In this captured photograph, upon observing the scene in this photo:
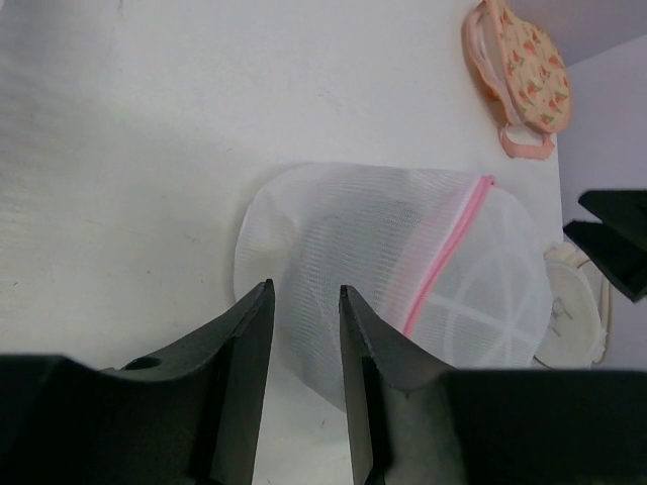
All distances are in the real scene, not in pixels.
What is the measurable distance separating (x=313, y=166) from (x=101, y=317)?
0.639 ft

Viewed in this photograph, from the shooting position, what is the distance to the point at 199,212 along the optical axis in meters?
0.264

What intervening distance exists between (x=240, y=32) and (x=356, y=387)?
294 millimetres

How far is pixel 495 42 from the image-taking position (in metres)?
0.499

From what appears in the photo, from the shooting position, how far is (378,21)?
0.413 metres

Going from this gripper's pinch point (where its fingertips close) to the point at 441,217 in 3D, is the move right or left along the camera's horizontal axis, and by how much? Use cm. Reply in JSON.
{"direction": "right", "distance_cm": 5.9}

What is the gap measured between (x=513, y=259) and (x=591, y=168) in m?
0.648

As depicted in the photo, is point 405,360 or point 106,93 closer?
point 405,360

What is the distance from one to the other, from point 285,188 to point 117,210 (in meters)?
0.102

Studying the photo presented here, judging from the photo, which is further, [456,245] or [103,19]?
[103,19]

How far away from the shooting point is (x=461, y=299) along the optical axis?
0.201 metres

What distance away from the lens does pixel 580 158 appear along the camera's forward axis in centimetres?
73.5

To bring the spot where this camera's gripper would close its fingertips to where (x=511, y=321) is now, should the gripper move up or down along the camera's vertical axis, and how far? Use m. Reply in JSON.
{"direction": "down", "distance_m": 0.025}

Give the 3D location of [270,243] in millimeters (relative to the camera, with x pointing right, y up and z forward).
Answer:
(-31, 1, 240)

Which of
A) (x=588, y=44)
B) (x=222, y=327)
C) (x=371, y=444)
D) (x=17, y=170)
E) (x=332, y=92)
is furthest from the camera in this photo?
(x=588, y=44)

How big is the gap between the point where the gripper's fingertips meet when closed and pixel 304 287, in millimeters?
66

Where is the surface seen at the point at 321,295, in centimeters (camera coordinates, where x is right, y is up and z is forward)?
(0.0, -2.6, 20.7)

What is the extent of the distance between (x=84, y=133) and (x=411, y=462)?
0.245m

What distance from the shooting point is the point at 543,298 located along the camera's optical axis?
0.807ft

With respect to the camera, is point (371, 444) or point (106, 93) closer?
point (371, 444)

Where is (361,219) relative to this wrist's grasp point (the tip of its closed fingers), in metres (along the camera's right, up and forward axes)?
(0.026, 0.030, 0.051)

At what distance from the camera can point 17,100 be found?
0.205 m

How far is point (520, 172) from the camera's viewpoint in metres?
0.605

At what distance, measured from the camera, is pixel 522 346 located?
0.751 ft

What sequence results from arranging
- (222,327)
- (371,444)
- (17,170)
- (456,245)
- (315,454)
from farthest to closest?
(315,454)
(17,170)
(456,245)
(222,327)
(371,444)

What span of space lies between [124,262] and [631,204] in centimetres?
35.6

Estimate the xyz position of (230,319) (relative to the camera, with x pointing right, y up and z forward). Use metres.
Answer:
(-0.024, -0.020, 0.105)
